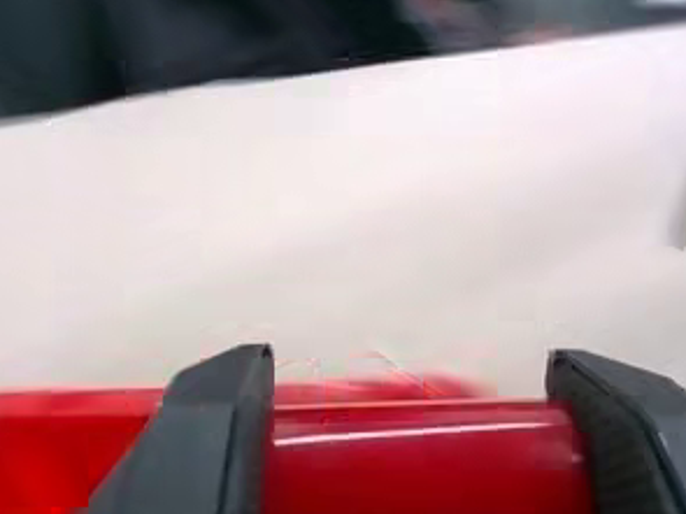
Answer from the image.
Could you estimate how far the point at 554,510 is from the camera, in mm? 78 millimeters
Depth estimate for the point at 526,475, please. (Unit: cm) 7.9 centimeters
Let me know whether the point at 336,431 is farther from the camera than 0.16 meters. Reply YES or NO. NO
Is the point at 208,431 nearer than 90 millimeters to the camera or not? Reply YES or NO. YES
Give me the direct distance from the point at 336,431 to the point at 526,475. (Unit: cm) 1.7 centimeters
